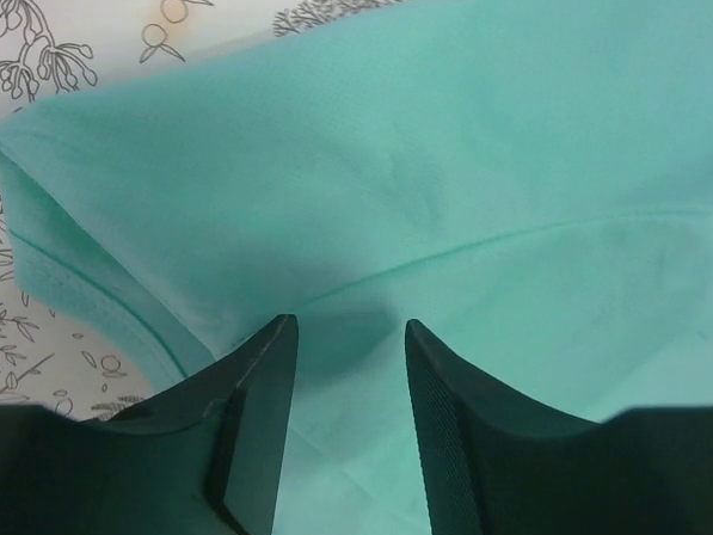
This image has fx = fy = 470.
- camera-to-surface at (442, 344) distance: 11.8 cm
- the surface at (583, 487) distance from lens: 4.5 cm
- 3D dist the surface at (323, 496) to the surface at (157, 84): 15.9 cm
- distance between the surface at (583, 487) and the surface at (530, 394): 16.0 cm
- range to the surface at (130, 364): 15.8 cm
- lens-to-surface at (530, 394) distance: 19.3 cm
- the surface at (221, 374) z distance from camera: 9.5 cm
